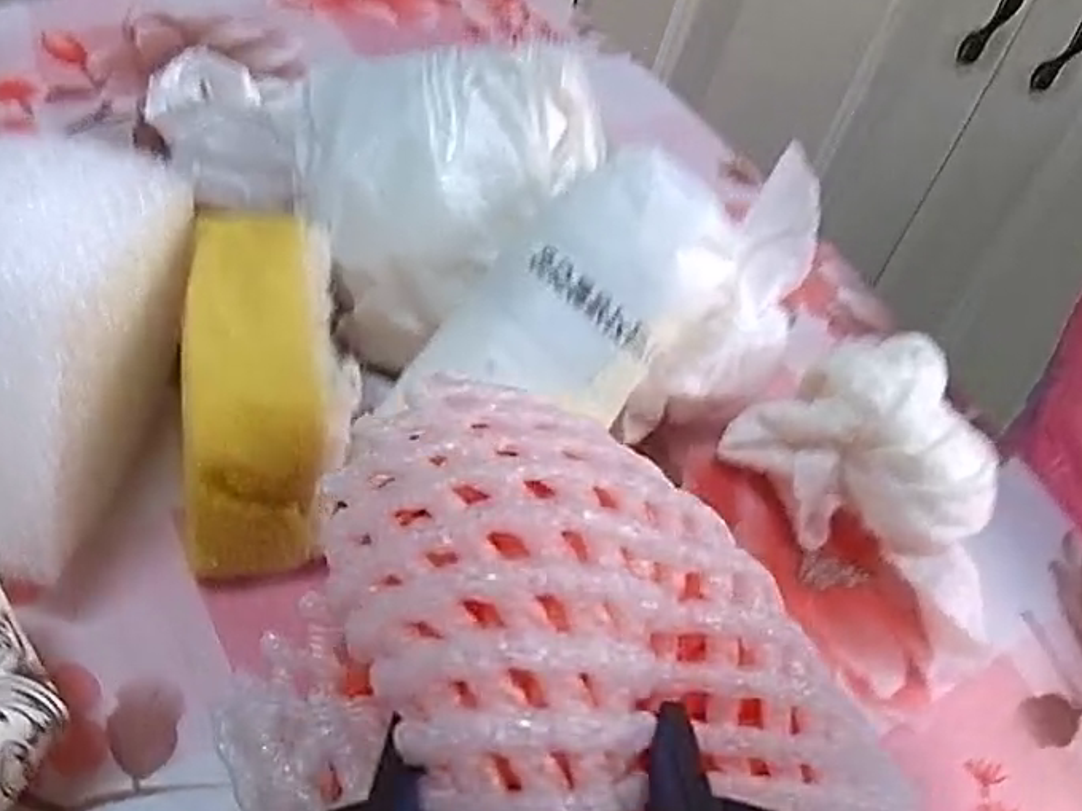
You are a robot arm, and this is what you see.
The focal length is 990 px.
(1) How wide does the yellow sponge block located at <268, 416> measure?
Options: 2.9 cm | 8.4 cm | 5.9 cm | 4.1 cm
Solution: 2.9 cm
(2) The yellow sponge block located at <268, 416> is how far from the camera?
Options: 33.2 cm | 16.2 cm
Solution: 16.2 cm
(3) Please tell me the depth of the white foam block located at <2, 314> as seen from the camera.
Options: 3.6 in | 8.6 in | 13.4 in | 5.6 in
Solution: 5.6 in
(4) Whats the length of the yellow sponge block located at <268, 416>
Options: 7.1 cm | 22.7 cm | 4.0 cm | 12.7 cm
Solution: 7.1 cm
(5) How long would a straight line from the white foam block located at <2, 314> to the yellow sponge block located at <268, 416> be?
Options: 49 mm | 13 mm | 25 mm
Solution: 49 mm
